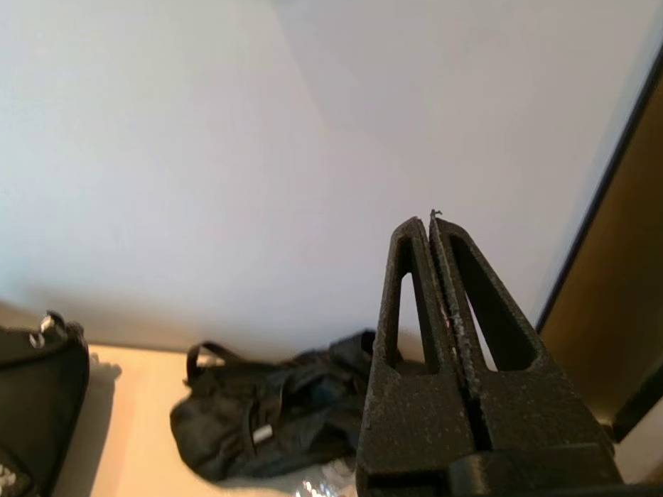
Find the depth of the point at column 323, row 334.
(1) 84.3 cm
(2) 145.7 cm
1
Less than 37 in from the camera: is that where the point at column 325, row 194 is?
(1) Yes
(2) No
1
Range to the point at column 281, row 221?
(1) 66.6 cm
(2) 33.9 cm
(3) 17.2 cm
1
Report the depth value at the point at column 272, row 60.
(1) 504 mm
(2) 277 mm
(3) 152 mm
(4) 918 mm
1
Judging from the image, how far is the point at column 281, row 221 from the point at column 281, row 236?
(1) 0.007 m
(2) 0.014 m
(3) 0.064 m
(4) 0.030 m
4
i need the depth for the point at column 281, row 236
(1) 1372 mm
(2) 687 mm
2
